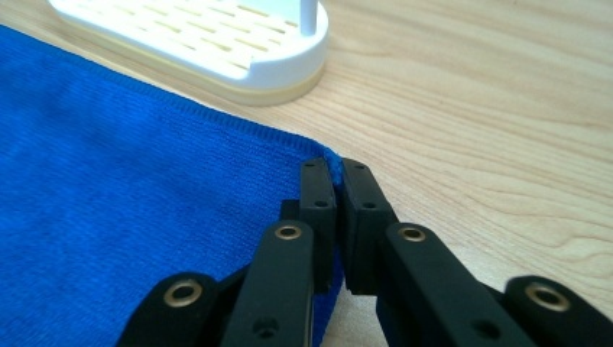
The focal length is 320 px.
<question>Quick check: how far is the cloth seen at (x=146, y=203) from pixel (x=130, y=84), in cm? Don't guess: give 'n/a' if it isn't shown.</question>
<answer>7.5 centimeters.</answer>
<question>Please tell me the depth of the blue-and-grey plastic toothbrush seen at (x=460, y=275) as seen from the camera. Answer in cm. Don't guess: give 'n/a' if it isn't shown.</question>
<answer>n/a</answer>
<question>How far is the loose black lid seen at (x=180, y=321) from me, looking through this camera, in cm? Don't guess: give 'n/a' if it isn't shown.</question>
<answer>n/a</answer>
